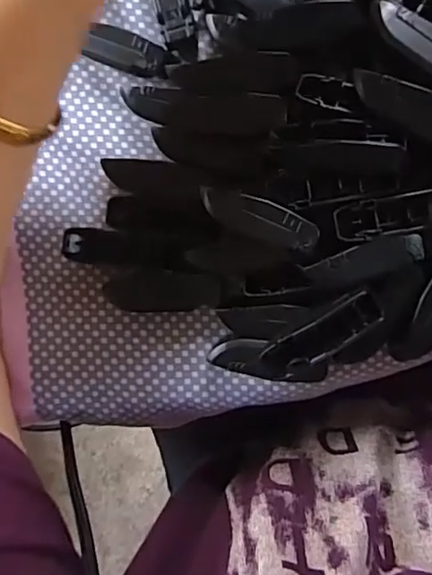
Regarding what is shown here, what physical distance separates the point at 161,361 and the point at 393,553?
14.1 cm

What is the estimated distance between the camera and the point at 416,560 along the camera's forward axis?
266 mm

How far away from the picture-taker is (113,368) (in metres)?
0.285

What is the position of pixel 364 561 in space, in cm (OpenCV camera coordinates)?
(6.5, 11.7, 25.3)

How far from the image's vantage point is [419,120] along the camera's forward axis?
209 millimetres

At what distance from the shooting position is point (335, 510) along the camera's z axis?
283mm

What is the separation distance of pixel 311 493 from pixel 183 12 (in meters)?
0.242

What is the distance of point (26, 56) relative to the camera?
0.175 meters

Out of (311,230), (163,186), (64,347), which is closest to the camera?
(311,230)

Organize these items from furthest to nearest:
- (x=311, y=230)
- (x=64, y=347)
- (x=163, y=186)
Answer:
(x=64, y=347)
(x=163, y=186)
(x=311, y=230)

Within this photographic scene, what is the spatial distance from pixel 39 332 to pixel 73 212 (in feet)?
0.204

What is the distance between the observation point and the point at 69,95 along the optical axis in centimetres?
27.5

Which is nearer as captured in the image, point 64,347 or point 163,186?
point 163,186

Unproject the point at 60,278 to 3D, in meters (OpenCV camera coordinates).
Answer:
(-0.077, -0.006, 0.285)

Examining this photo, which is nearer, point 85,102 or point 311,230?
point 311,230

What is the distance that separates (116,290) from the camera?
0.279 m

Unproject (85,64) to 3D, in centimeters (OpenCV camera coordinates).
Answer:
(-6.5, -11.2, 27.0)

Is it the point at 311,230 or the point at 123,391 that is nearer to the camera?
the point at 311,230

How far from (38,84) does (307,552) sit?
223 mm

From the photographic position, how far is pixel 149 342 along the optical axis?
0.282 meters

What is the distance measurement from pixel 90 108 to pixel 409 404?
25.8cm

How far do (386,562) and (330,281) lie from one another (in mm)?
132

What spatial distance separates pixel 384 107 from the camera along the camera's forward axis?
0.696 ft
